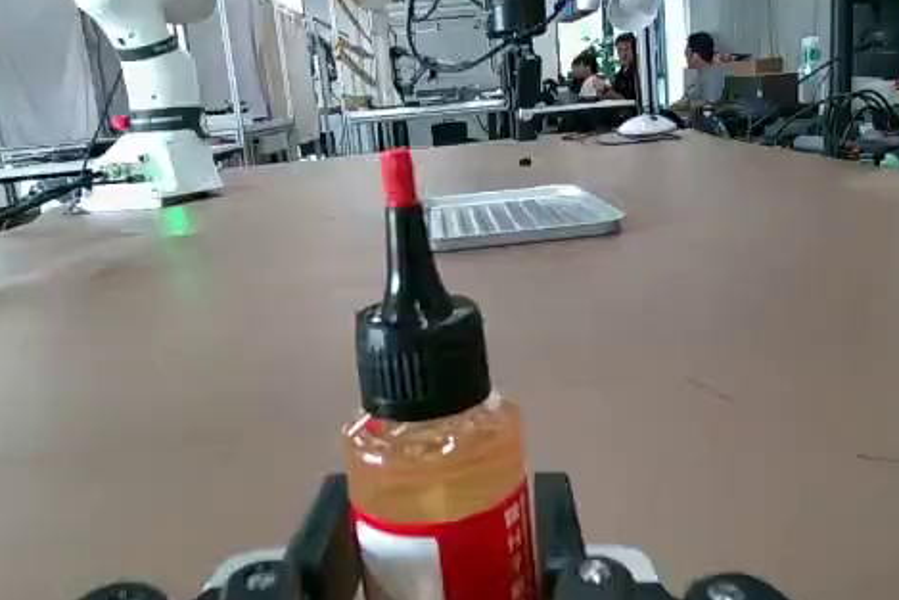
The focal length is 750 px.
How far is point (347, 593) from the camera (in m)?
0.136
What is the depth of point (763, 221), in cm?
66.2
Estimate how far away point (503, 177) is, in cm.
112.8
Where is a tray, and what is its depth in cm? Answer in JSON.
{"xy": [558, 219], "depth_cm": 72.3}
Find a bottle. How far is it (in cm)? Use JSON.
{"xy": [439, 495], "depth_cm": 11.4}
